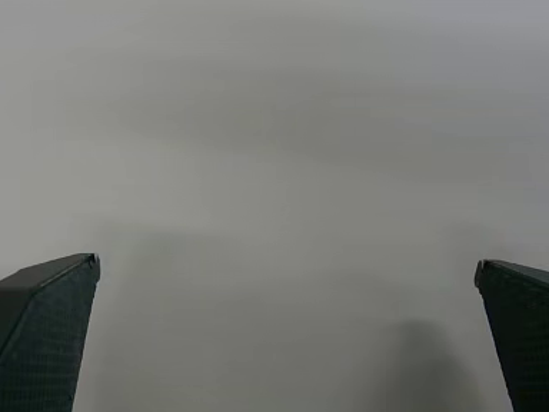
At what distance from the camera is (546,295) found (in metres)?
0.078

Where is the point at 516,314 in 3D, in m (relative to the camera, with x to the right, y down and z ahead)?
(0.037, 0.017, 0.087)

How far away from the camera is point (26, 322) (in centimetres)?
6.7

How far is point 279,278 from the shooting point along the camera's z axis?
0.120 m

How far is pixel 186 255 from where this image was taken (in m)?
0.121

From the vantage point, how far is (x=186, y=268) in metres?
0.119

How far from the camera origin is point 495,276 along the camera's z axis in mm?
95

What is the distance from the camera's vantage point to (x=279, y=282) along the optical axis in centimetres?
12.0

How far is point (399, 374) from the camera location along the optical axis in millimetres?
109

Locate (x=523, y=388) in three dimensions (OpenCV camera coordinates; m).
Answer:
(0.037, 0.027, 0.083)

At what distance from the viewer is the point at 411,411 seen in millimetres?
104

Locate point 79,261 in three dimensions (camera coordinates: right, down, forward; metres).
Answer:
(-0.032, 0.009, 0.090)
